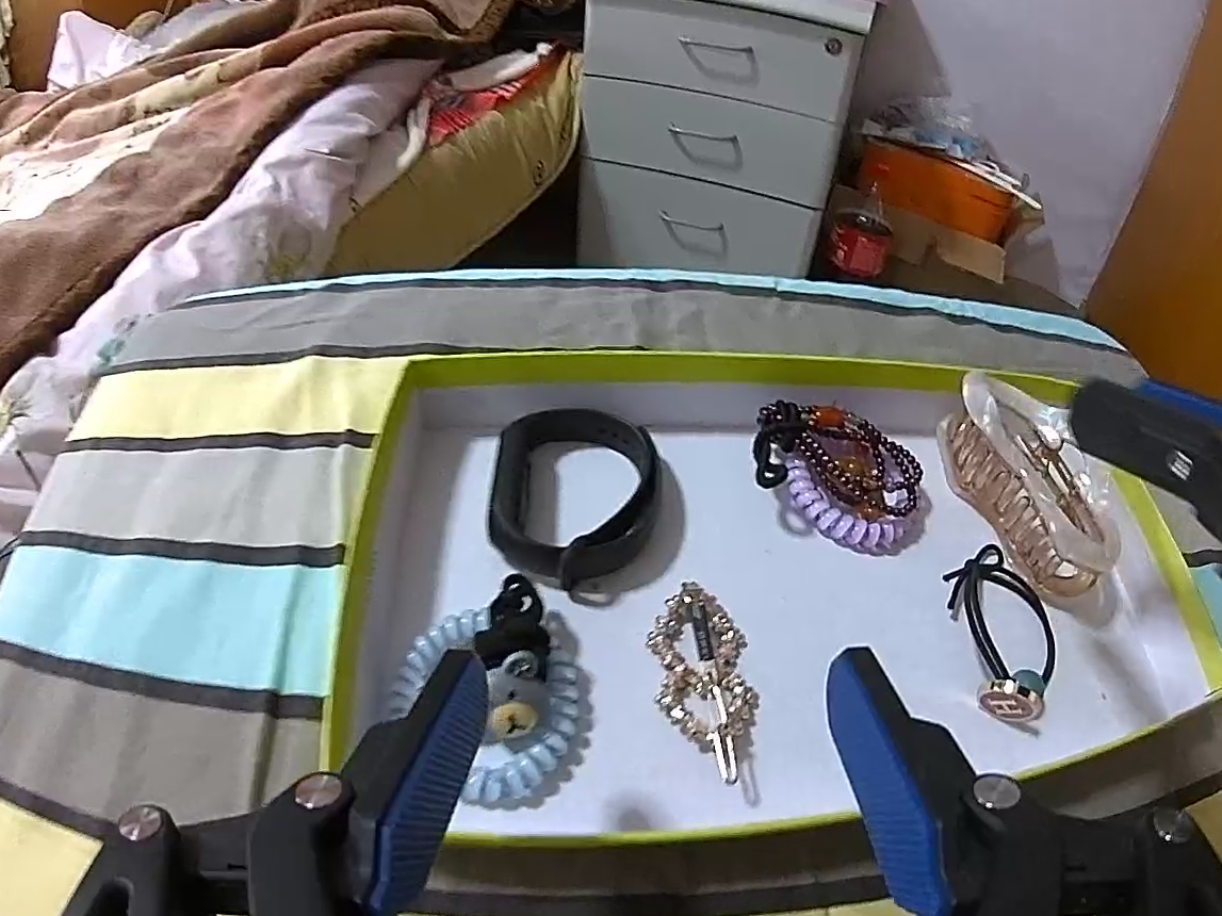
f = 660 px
to get centred horizontally in the frame, the black elastic needs to go left.
For the black elastic to get to the gold hair clip, it must be dragged across the image to the left.
